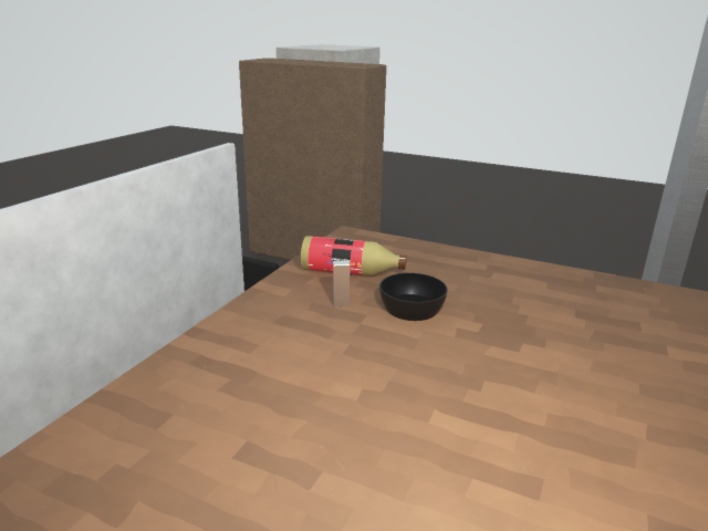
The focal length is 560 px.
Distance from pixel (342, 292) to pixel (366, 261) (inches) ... 4.7
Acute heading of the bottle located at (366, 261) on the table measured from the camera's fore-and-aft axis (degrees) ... 79
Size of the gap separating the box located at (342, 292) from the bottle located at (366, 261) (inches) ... 3.7
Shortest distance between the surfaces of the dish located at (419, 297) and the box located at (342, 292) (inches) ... 2.1
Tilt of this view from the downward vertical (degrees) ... 66
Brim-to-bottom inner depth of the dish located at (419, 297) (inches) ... 1.5
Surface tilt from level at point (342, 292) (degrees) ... 90
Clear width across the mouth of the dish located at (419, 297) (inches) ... 4.6
